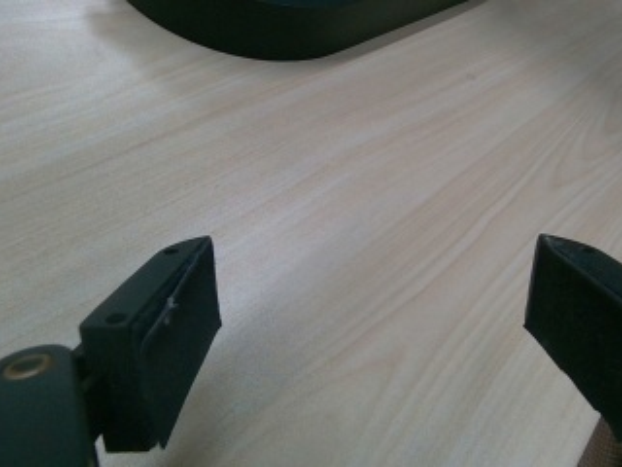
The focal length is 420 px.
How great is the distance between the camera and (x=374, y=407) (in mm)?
134

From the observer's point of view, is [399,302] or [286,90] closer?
[399,302]

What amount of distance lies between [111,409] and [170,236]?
86 mm

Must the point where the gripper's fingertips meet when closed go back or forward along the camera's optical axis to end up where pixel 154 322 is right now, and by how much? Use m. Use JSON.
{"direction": "back", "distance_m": 0.042}

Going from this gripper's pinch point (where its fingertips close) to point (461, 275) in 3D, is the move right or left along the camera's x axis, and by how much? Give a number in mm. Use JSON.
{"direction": "right", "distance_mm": 46}

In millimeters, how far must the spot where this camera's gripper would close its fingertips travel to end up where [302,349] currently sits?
45

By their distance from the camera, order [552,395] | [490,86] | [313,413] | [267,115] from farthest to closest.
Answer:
[490,86]
[267,115]
[552,395]
[313,413]

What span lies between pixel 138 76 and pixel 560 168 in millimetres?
217

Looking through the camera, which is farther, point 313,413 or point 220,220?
point 220,220

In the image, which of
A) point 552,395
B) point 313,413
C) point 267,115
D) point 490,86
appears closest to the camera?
point 313,413

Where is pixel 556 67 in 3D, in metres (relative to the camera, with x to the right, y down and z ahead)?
(0.171, -0.116, 0.282)

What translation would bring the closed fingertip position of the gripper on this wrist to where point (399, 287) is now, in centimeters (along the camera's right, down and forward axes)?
(1.8, 1.4, 4.8)

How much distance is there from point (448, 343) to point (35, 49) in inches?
7.78

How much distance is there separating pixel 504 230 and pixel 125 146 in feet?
0.538

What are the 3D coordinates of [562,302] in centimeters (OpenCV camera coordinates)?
(5.0, 1.4, 8.2)

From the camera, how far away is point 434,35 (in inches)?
10.12

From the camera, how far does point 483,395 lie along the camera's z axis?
0.146 metres

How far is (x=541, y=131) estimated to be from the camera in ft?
0.779

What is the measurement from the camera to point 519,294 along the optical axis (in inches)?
6.81

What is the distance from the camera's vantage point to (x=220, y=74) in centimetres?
19.2

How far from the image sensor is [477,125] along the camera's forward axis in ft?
0.735

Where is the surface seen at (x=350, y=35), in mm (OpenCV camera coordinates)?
(21, -104, 219)

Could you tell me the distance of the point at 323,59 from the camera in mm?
216

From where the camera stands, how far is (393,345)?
5.79 inches

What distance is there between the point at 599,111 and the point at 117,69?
286mm

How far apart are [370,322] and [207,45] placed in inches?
5.77
